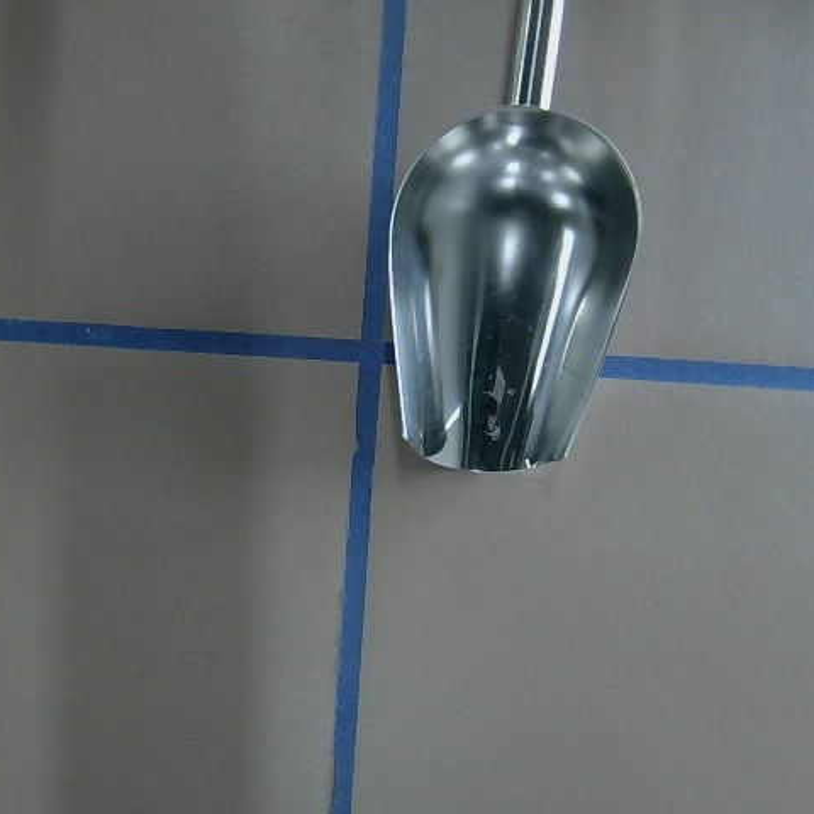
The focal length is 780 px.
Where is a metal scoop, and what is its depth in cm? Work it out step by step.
Position in the image: (512, 316)
Opposite edges: (393, 219), (635, 251)
Size in the image = sqrt((635 - 393)^2 + (251 - 219)^2) = 244 px
Actual size: about 9.6 cm
Distance = focal length * actual size / size in the image = 780 * 9.6 / 244 = 30.7 cm
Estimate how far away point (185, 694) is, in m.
0.351
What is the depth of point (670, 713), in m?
0.347
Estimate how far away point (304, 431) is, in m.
0.349
